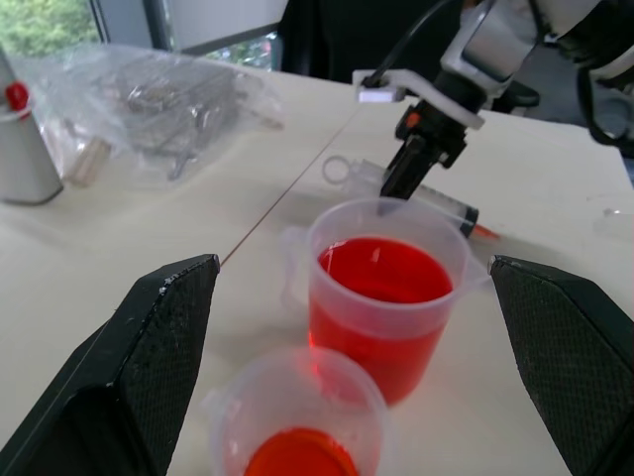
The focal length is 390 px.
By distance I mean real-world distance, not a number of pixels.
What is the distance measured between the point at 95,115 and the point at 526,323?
1.138 feet

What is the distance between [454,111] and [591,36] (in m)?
0.097

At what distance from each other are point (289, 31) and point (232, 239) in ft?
3.105

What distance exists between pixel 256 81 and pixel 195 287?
0.497 meters

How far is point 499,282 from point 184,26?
1012 millimetres

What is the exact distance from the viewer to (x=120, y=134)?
33.8cm

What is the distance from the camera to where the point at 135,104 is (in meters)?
0.386

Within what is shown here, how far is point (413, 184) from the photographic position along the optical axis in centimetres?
31.8

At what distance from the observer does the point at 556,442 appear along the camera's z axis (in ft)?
0.242

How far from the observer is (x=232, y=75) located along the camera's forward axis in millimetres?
491

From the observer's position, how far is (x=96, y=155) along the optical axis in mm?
396

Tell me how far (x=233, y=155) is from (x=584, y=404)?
43.1 cm

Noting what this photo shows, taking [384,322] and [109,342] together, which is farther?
[384,322]

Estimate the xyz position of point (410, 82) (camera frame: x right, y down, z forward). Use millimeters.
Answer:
(70, -119, 293)

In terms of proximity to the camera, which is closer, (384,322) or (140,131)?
(384,322)

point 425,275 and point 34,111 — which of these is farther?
point 34,111

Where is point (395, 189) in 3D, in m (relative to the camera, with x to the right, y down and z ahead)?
(0.064, -0.041, 0.321)

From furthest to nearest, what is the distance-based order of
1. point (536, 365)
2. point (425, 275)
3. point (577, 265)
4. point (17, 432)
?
point (577, 265), point (425, 275), point (536, 365), point (17, 432)

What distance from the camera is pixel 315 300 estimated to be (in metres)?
0.210

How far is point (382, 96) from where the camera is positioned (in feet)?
0.991

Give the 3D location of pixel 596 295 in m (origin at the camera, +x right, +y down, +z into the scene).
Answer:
(0.050, 0.010, 0.069)

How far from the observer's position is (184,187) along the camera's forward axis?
15.58 inches

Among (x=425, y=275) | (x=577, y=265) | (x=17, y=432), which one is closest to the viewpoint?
(x=17, y=432)
